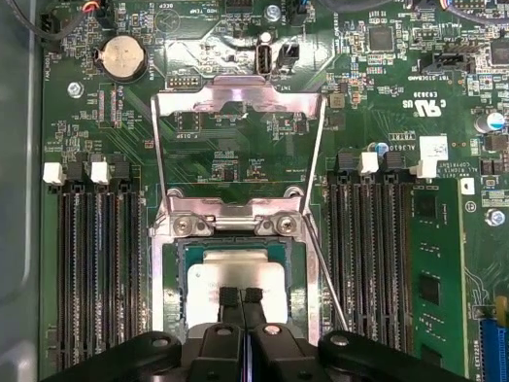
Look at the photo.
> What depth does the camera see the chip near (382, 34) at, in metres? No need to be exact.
approx. 0.18 m
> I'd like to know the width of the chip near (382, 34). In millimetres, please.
approx. 12 mm
